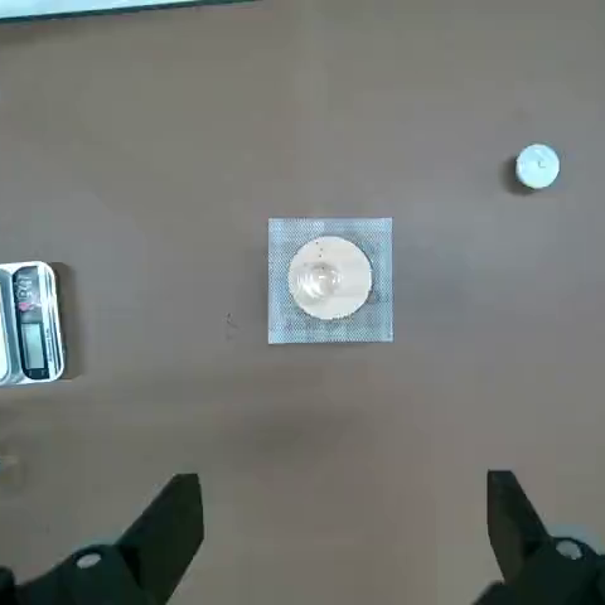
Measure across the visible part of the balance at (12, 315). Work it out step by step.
True size ≈ 14.8 cm
Endpoints: (9, 263), (18, 384)
Size in the image = √((18 − 9)² + (384 − 263)²) = 121 px
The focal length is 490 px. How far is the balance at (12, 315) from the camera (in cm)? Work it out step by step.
Depth = focal length × true size ÷ size in the image = 490 × 14.8 ÷ 121 = 59.9 cm
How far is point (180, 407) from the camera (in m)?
0.62
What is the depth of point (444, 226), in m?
0.62
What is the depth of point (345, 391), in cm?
62.0
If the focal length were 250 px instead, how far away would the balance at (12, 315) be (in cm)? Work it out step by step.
Depth = focal length × true size ÷ size in the image = 250 × 14.8 ÷ 121 = 30.6 cm
